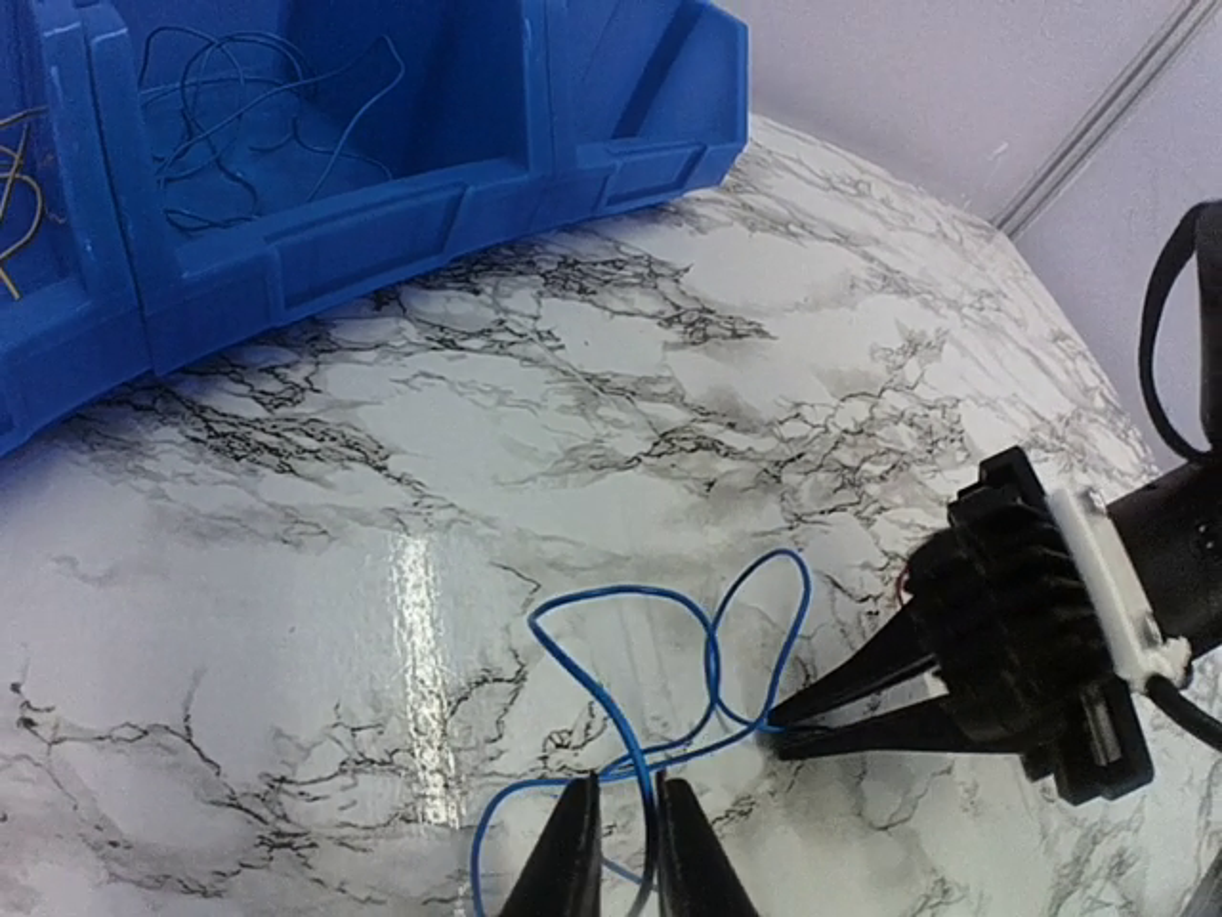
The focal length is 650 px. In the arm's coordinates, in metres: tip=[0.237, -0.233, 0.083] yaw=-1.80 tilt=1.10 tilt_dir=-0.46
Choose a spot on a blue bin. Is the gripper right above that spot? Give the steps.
Blue bin: at (294, 167)
Where the gripper would land: (512, 830)
Gap right in the image: about -0.131 m
Gap up in the image: about 0.247 m
Image right, in the arm's axes = (cos(yaw), sin(yaw)) = (cos(-1.80), sin(-1.80)) = (-0.227, -0.974)
Image up, in the arm's axes = (-sin(yaw), cos(yaw)) = (0.974, -0.227)
Move = gap right * image right + gap up * image up = -0.131 * (-0.227, -0.974) + 0.247 * (0.974, -0.227) = (0.270, 0.072) m
Target = tip + move = (0.237, -0.233) + (0.270, 0.072) = (0.507, -0.161) m
Length of the move = sqrt(0.270^2 + 0.072^2) = 0.279 m
Lined up (within 0.02 m)? 0.279 >= 0.02, so no
